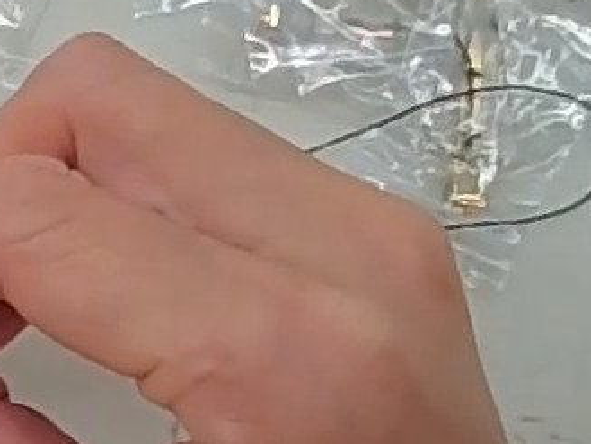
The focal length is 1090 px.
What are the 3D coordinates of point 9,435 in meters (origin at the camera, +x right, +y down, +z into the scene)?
(-0.039, 0.029, 0.148)

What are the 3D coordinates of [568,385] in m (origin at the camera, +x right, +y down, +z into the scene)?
(0.065, 0.039, 0.273)

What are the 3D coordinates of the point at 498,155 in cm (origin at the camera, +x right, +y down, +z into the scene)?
(4.9, -1.6, 27.0)

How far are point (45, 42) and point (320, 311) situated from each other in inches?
6.07

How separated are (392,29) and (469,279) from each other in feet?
0.207

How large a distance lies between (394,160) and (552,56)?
1.95 inches

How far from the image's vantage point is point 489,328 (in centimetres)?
27.0

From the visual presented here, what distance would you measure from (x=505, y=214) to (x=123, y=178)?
0.472 feet

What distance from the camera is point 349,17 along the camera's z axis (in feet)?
0.867

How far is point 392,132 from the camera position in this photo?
0.260 meters

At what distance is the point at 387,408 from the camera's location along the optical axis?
5.10 inches

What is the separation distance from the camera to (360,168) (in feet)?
0.845

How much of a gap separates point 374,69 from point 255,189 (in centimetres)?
12.5

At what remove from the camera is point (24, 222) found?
5.20 inches

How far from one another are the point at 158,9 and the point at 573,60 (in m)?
0.102

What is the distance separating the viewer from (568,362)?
0.273 m

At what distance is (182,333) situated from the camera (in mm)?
128

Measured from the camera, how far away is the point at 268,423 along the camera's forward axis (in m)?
0.127
